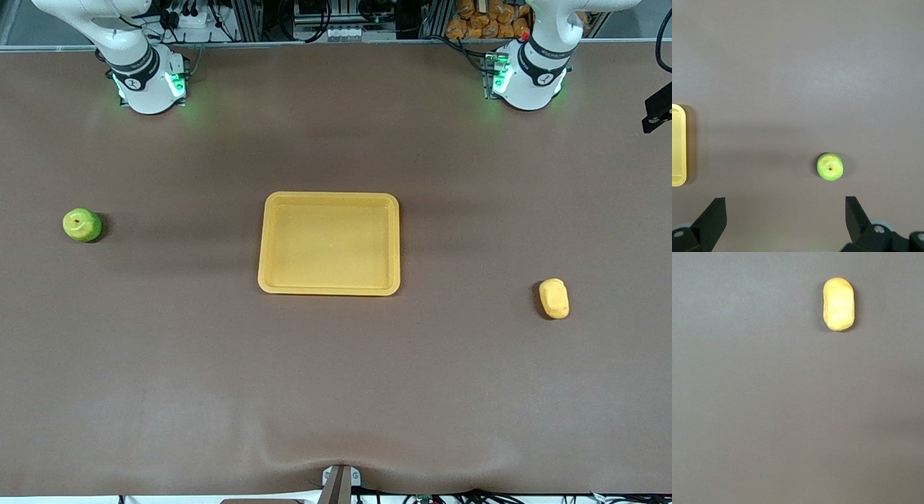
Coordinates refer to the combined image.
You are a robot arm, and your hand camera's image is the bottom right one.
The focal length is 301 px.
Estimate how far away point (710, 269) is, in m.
0.57
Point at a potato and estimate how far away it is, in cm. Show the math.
Position in the image: (840, 304)
Endpoints: (839, 277), (839, 331)
Size in the image = 331 - 277 = 54 px
True size ≈ 9.2 cm
Distance from the camera = focal length * true size / size in the image = 301 * 9.2 / 54 = 51.3 cm
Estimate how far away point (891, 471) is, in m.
0.66
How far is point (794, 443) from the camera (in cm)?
65.7
